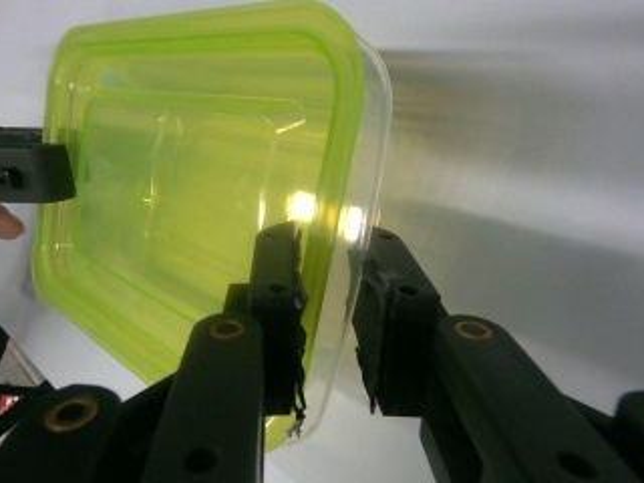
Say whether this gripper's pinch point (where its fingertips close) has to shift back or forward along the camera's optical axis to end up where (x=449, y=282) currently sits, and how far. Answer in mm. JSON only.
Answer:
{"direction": "forward", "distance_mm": 23}

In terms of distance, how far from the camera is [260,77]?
0.137 metres

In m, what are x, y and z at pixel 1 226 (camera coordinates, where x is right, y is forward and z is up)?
(-0.168, 0.213, 0.008)

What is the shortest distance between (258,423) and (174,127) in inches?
5.52

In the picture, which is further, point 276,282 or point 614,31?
point 614,31

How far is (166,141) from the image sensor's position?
0.168 m

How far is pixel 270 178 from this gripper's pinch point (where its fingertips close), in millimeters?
46

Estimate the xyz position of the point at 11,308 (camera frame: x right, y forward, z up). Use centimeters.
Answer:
(-21.9, 28.8, -4.8)

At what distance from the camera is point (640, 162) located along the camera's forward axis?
0.383 feet

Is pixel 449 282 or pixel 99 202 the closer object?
pixel 449 282

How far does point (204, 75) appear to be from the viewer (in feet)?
0.501

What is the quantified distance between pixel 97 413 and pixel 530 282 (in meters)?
0.112

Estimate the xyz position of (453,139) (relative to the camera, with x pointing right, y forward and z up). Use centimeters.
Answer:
(4.1, 14.3, 3.2)

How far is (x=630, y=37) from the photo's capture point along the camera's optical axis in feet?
0.402

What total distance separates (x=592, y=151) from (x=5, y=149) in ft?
0.644

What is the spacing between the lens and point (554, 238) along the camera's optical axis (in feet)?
0.406

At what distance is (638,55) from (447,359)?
10.6cm

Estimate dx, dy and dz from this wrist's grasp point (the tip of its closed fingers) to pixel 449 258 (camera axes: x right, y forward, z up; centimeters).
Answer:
(4.0, 2.4, 0.1)

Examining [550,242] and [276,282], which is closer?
[276,282]

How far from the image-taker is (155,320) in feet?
0.570

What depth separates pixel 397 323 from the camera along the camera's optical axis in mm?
75

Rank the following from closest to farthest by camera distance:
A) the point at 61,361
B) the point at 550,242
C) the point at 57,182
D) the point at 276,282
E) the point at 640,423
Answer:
the point at 640,423
the point at 276,282
the point at 550,242
the point at 57,182
the point at 61,361

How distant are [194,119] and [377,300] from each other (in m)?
0.114

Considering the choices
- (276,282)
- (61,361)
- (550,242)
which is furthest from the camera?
(61,361)

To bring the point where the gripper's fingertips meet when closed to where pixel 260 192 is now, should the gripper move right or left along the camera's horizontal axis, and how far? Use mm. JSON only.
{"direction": "left", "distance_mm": 20}

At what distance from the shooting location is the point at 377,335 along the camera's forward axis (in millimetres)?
80

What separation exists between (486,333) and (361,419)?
0.084 m
